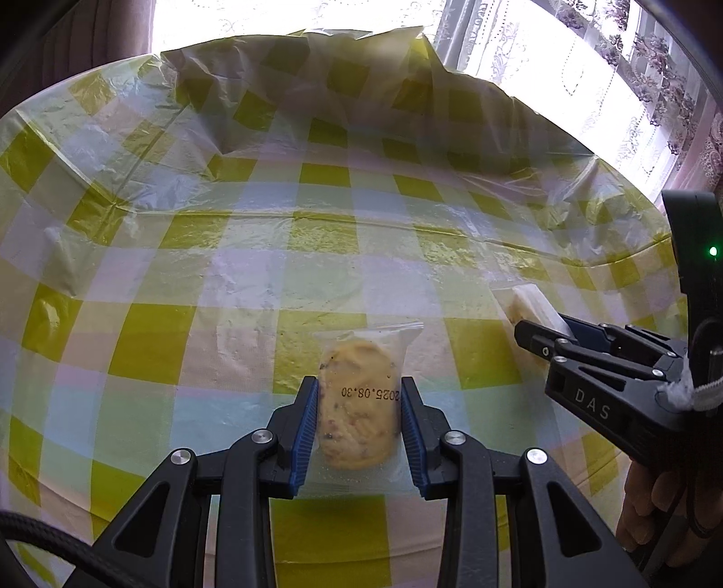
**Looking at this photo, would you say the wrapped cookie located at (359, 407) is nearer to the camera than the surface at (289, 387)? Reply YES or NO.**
YES

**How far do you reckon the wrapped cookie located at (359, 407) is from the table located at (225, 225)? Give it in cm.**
The 3D distance between the wrapped cookie located at (359, 407) and the table located at (225, 225) comes to 18.9 cm.

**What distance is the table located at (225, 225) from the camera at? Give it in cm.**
The distance between the lens and the table located at (225, 225) is 20.9 cm.

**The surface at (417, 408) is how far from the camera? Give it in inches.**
In this image, the depth of the surface at (417, 408) is roughly 3.6 in.

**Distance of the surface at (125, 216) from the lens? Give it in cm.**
In this image, the depth of the surface at (125, 216) is roughly 18.3 cm.

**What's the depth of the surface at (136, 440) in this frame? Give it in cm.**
The estimated depth of the surface at (136, 440) from the camera is 10.5 cm.

